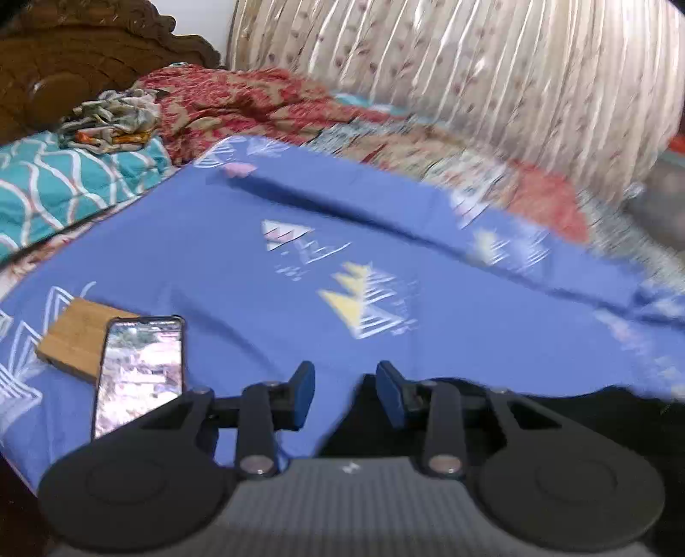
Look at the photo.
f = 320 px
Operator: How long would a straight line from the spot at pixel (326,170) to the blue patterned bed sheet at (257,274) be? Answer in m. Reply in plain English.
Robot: A straight line from the spot at pixel (326,170) to the blue patterned bed sheet at (257,274) would be 0.34 m long.
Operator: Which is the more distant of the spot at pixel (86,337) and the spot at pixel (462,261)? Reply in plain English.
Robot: Of the spot at pixel (86,337) and the spot at pixel (462,261), the camera is farther from the spot at pixel (462,261).
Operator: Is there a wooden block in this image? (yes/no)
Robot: Yes
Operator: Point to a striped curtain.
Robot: (492,73)
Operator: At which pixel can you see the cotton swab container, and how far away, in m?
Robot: No cotton swab container in view, so I can't say.
